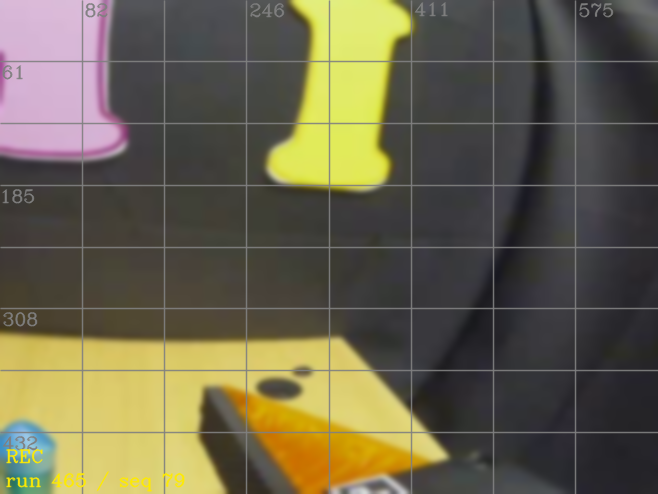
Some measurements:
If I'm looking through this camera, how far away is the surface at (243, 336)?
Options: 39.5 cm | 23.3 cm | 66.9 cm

66.9 cm

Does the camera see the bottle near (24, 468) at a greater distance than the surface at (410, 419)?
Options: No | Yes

No

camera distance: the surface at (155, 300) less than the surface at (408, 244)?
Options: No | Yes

Yes

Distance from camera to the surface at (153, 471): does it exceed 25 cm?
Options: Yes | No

Yes

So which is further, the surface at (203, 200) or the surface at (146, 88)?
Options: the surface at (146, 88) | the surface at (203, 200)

the surface at (203, 200)

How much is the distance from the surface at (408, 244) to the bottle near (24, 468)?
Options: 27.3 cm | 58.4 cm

58.4 cm

